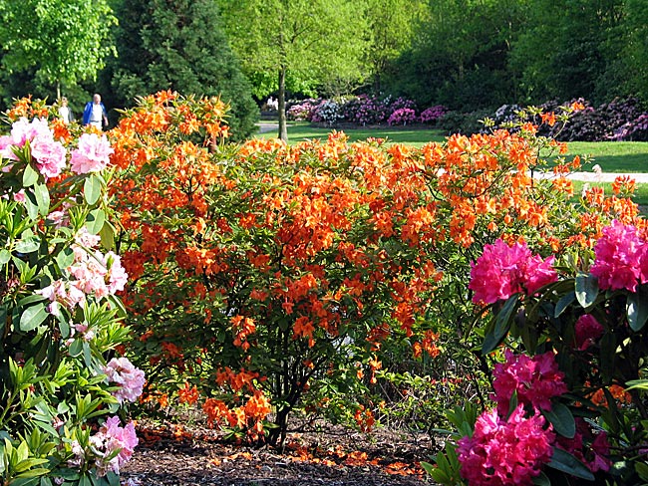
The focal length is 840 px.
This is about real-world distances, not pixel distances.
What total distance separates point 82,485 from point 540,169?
3270 millimetres

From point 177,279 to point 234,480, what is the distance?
0.99 metres

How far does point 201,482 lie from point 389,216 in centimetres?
141

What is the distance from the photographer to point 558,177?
14.3 feet

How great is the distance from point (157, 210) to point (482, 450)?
8.07 ft

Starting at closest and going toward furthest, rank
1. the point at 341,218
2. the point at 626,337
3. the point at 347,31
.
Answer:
the point at 626,337, the point at 341,218, the point at 347,31

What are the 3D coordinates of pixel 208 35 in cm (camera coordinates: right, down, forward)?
(-258, -466, 1891)

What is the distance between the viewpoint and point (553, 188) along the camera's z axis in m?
4.19

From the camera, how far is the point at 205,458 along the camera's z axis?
3971 millimetres

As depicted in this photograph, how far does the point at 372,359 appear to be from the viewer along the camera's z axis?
13.4ft

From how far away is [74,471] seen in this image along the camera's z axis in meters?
2.37

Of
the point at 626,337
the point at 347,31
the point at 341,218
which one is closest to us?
the point at 626,337

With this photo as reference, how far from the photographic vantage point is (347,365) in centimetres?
410

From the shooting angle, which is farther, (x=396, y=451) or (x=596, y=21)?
(x=596, y=21)

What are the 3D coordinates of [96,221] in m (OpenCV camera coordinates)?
(-0.67, -0.06, 2.49)

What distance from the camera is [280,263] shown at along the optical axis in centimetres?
399

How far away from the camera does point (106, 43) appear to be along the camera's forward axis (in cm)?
2416

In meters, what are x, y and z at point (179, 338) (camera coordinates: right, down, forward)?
(-0.66, 0.44, 3.89)

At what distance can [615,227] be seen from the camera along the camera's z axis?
6.59 feet

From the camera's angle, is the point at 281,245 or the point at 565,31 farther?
the point at 565,31

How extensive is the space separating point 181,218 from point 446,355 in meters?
1.44

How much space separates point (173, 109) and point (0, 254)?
226 centimetres

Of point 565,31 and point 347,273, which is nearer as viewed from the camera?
point 347,273
